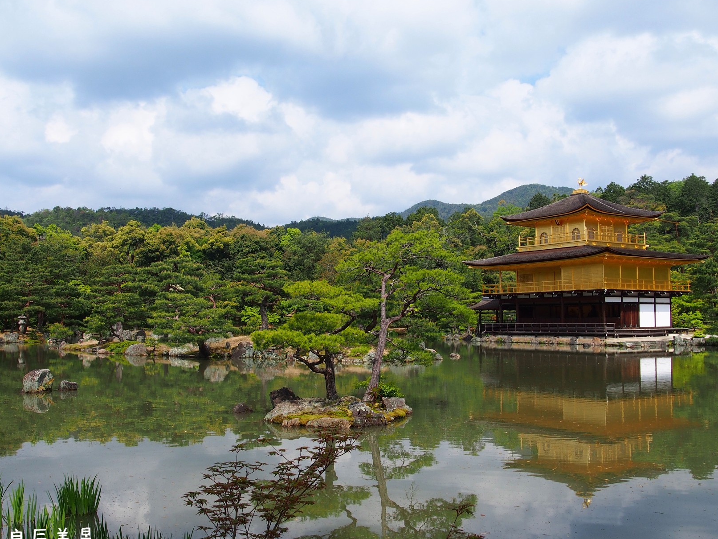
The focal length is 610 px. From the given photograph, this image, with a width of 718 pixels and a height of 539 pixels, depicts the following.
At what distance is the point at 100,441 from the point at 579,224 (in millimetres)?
27572

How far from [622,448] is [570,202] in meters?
25.6

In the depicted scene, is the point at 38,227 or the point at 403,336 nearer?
the point at 403,336

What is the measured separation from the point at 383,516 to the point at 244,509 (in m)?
1.48

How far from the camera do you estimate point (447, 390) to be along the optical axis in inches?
596

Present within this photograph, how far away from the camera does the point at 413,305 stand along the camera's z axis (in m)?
13.0

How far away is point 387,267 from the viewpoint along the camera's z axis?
13263 millimetres

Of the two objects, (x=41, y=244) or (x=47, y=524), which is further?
(x=41, y=244)

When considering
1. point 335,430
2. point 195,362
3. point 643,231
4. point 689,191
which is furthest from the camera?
point 689,191

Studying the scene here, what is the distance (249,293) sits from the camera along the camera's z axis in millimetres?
27845

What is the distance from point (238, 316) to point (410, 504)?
23621 millimetres

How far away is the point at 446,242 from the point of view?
4658 cm

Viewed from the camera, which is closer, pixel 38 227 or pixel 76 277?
pixel 76 277

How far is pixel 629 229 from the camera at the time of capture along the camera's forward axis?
136 feet

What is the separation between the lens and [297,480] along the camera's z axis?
4086 millimetres

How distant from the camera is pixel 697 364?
2045cm

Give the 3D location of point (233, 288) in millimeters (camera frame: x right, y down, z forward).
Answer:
(-5638, 870, 27729)

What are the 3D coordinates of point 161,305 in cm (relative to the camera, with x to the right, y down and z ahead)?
(-811, 150, 2552)

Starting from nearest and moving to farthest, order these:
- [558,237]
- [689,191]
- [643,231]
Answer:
[558,237], [643,231], [689,191]

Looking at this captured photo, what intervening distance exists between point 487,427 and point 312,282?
4687mm

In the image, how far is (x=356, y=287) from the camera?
47.0ft

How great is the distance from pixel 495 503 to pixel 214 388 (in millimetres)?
11061

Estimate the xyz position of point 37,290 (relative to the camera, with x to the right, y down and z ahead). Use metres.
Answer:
(-16.67, 1.12, 32.33)
